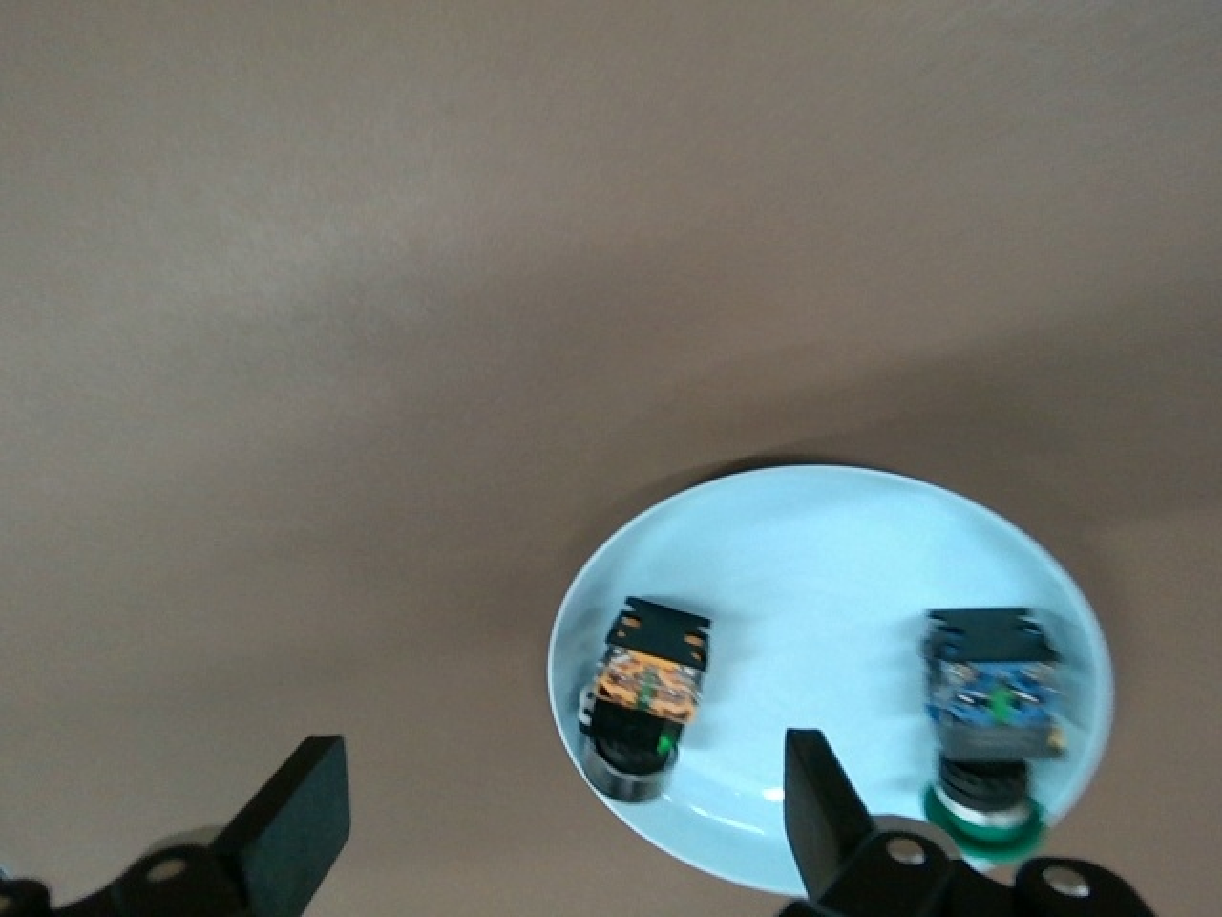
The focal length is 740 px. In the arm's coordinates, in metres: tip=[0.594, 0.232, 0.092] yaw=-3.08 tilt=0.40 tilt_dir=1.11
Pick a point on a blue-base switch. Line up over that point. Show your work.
Blue-base switch: pixel (990, 711)
Going straight down, the gripper lands at: (642, 538)
Error right in the image ≈ 0.112 m
Error up in the image ≈ -0.039 m
Image right, in the arm's axes = (cos(yaw), sin(yaw)) = (cos(-3.08), sin(-3.08)) = (-0.998, -0.062)
Image up, in the arm's axes = (-sin(yaw), cos(yaw)) = (0.062, -0.998)
Move = error right × image right + error up × image up = 0.112 × (-0.998, -0.062) + (-0.039) × (0.062, -0.998) = (-0.114, 0.032) m
Goal = tip + move = (0.594, 0.232) + (-0.114, 0.032) = (0.480, 0.264) m
Distance to move = √((-0.114)² + 0.032²) = 0.118 m
Lined up before the move (within 0.02 m)? 0.118 ≥ 0.02, so no
